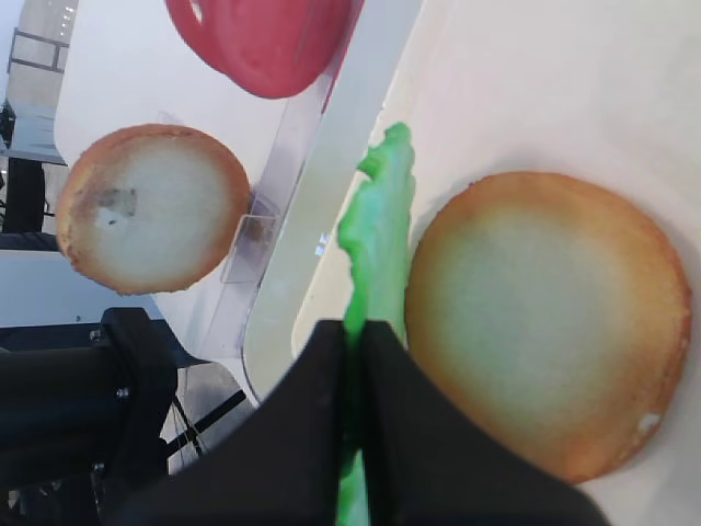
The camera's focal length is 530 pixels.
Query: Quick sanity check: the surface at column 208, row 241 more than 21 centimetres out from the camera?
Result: yep
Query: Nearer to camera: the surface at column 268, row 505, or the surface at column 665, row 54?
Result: surface at column 268, row 505
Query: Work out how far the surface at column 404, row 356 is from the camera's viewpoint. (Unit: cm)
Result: 9.9
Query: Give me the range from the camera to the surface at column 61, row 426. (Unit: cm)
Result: 37.1
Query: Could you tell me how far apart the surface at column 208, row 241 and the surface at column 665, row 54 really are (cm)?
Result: 22.3
